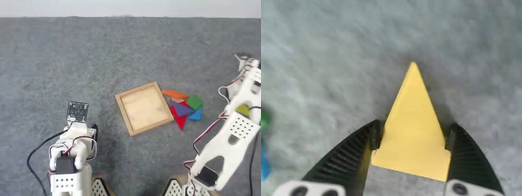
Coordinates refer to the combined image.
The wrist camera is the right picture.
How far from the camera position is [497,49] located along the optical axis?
3.55 inches

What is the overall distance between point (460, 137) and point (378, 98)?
51 mm

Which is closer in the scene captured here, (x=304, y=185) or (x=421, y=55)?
(x=304, y=185)

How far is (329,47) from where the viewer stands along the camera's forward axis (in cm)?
9.6

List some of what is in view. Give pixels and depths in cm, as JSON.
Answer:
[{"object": "yellow triangle", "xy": [412, 118], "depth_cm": 10.6}]

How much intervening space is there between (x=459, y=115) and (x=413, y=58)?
44 mm

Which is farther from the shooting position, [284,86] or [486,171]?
[284,86]

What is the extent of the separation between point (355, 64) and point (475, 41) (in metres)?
0.061

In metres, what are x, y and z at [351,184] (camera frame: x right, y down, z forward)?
(-0.016, 0.037, 0.078)

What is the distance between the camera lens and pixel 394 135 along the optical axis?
113 mm

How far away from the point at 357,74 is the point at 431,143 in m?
0.060

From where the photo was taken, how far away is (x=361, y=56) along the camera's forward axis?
98 millimetres

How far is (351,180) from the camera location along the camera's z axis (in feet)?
0.261

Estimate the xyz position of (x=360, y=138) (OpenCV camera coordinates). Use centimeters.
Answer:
(-1.6, 2.3, 10.3)

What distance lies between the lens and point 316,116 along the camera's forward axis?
0.119 meters

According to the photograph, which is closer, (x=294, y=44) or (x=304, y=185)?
(x=304, y=185)

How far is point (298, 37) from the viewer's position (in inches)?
3.75

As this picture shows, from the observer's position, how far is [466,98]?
0.341 feet
